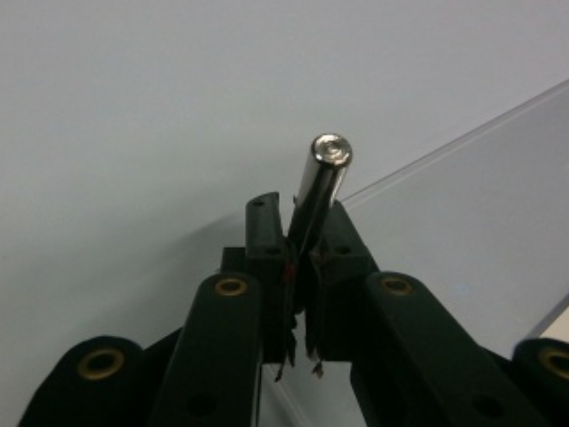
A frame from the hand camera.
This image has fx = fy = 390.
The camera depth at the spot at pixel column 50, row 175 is 0.12m.
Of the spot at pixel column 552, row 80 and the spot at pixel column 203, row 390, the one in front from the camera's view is the spot at pixel column 203, row 390.
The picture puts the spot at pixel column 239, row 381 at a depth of 0.05m.
